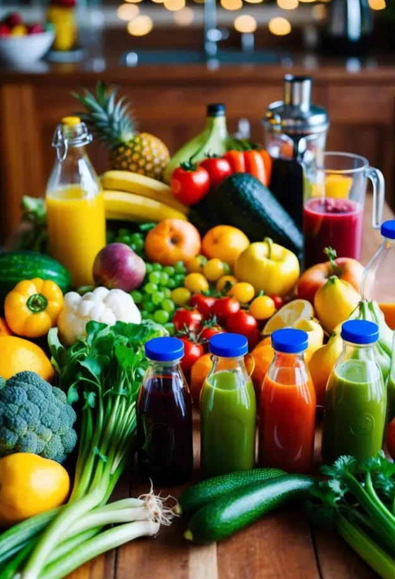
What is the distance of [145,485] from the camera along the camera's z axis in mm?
1057

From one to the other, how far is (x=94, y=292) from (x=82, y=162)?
1.34 ft

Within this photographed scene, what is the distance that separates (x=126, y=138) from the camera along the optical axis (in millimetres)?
1944

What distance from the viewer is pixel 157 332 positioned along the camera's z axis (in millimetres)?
1276

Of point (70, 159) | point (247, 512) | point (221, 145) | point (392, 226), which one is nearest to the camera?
point (247, 512)

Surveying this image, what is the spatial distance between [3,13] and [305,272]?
2.85 metres

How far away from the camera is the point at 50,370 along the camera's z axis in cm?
120

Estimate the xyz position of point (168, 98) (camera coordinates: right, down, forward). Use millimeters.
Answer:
(-128, -843, 3209)

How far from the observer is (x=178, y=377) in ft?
3.33

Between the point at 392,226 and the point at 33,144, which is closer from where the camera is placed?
the point at 392,226

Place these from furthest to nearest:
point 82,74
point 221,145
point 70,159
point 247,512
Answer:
point 82,74 → point 221,145 → point 70,159 → point 247,512

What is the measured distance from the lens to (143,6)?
3672 mm

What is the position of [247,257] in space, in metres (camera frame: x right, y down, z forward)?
(0.11, -0.07, 1.53)

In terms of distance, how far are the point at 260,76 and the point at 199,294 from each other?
75.1 inches

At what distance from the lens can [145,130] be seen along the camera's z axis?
3295 millimetres

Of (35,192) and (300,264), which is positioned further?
(35,192)

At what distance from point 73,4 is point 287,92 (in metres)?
1.93

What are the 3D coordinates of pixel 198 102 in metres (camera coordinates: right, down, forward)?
(0.00, -0.83, 3.22)

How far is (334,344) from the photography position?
1169 millimetres

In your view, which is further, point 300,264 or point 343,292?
point 300,264

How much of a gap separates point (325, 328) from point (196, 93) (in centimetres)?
208

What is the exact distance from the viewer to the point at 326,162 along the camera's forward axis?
1.73m
